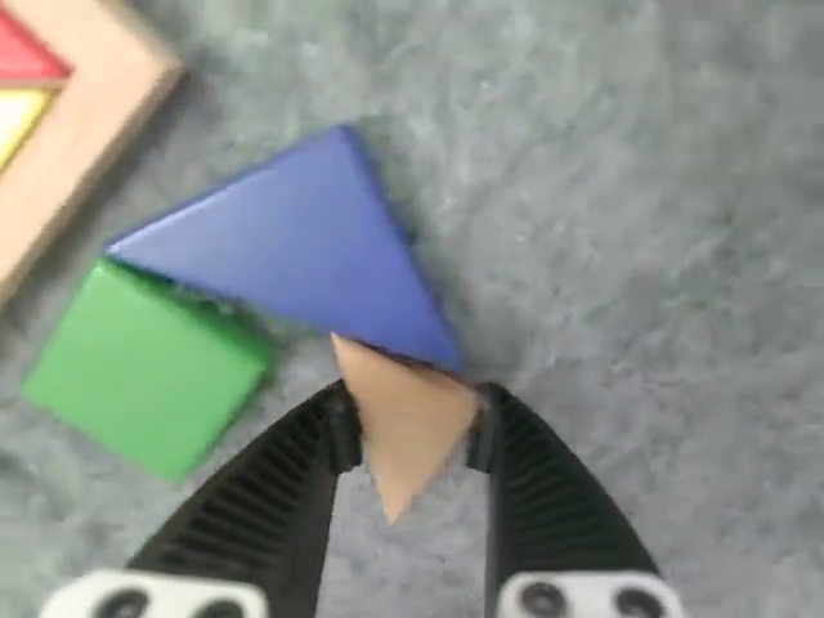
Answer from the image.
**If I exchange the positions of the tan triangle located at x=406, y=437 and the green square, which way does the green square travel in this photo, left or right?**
right

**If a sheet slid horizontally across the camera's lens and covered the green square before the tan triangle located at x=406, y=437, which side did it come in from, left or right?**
left

